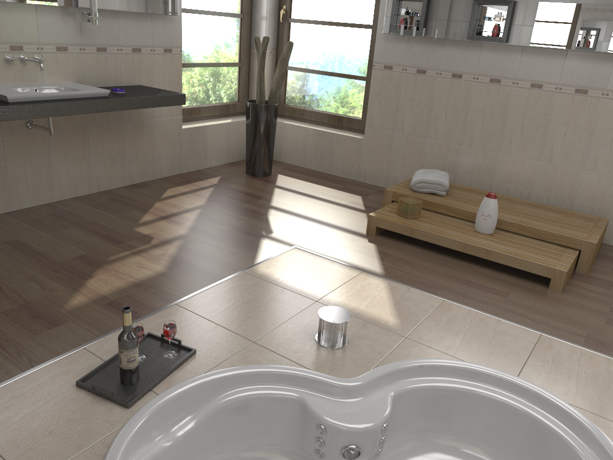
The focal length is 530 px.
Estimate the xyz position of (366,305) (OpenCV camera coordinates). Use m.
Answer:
(0.31, 0.39, 2.72)

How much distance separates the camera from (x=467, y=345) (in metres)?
2.44

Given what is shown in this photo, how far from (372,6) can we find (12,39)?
9.39ft

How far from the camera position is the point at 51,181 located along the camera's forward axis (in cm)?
372

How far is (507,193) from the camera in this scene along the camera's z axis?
420 centimetres

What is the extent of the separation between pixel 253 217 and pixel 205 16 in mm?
2072

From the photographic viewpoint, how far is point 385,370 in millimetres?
2183

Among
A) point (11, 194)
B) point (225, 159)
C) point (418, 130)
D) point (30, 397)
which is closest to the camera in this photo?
point (30, 397)

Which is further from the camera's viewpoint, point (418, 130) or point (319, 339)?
point (418, 130)

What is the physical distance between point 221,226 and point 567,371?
2.24 metres

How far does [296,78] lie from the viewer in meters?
5.28

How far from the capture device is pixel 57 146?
368 cm

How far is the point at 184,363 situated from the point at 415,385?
0.96m

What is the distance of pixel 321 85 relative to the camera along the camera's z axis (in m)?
5.14

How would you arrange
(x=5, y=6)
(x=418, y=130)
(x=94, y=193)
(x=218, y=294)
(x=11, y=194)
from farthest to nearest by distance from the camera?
(x=418, y=130)
(x=94, y=193)
(x=11, y=194)
(x=5, y=6)
(x=218, y=294)

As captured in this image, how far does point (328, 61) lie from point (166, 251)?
276cm

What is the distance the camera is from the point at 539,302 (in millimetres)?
2919

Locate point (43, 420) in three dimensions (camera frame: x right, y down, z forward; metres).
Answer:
(-0.89, 0.64, 1.79)

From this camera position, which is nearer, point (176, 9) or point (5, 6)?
point (5, 6)

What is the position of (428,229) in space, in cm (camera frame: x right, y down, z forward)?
(79, 0, 346)

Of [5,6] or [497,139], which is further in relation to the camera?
[497,139]

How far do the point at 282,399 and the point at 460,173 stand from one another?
2.89 meters

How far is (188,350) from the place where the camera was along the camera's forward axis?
222 centimetres
